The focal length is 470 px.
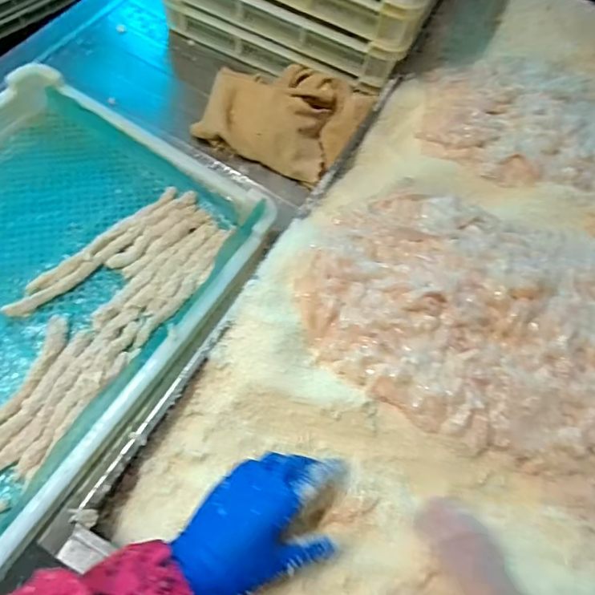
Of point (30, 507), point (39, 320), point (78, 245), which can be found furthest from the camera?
point (78, 245)

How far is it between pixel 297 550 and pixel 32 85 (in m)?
0.635

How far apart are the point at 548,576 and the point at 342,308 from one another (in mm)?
301

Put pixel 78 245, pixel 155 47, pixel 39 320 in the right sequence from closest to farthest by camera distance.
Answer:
pixel 39 320
pixel 78 245
pixel 155 47

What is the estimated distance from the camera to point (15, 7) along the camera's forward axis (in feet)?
5.203

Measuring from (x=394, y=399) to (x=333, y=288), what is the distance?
0.125 metres

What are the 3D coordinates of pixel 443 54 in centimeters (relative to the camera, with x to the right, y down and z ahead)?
(21.5, -35.8, 69.4)

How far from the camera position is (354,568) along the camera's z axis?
401mm

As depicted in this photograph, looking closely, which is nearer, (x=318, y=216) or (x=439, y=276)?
(x=439, y=276)

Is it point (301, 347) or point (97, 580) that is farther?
point (301, 347)

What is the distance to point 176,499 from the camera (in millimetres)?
413

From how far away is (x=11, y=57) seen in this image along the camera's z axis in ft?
2.235

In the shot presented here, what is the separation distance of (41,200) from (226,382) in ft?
1.159

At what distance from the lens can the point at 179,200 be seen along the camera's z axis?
1.977ft

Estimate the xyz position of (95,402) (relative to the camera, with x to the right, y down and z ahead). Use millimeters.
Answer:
(-200, 103, 465)

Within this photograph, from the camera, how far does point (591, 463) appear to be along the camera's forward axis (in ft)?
1.461

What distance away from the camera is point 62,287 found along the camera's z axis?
0.533m

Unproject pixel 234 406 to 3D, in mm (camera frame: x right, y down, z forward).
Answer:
(-60, 103, 445)

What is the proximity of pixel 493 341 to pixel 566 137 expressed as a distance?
0.982 ft

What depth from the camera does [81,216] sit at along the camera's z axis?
58.8 cm

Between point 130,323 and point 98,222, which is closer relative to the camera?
point 130,323

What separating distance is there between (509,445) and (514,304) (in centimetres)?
13.6

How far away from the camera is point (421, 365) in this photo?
0.447 meters
